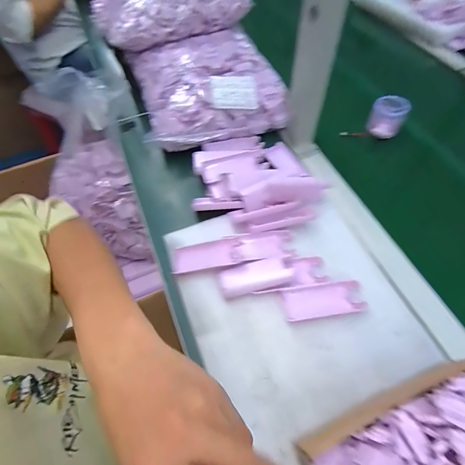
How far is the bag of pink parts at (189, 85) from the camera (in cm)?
58.2
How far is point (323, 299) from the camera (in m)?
0.39
